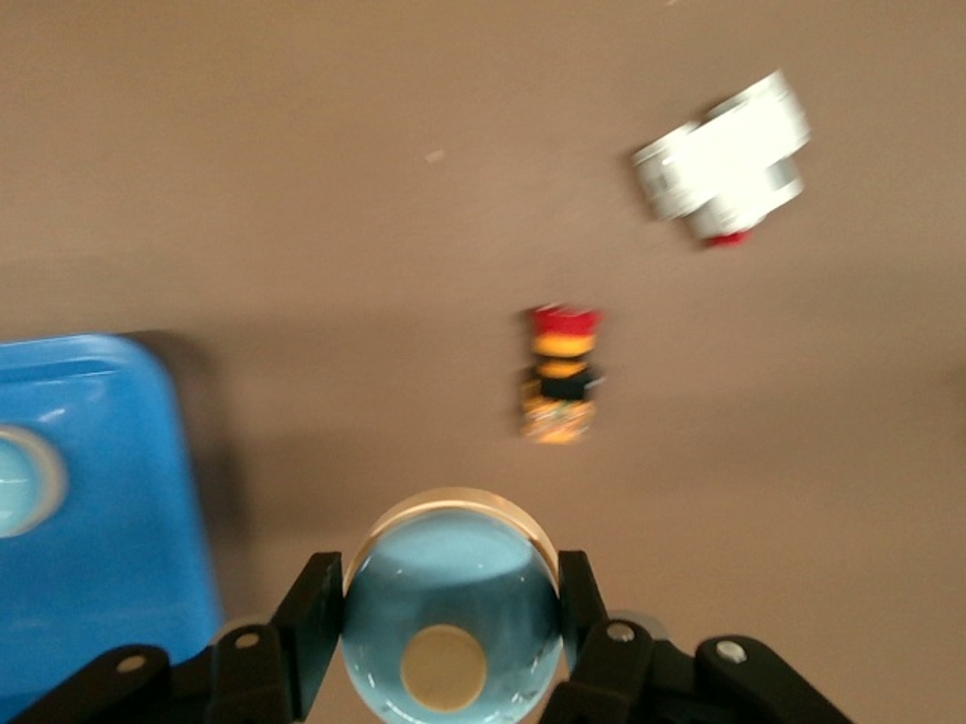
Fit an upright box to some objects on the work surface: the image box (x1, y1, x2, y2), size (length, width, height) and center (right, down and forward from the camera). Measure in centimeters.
1. white plastic toy: [632, 71, 809, 244], [10.9, 6.9, 3.4], [15.1, -11.7, 33.8] cm
2. red yellow black toy: [522, 305, 601, 443], [7.8, 4.0, 3.2], [4.4, 0.7, 34.7] cm

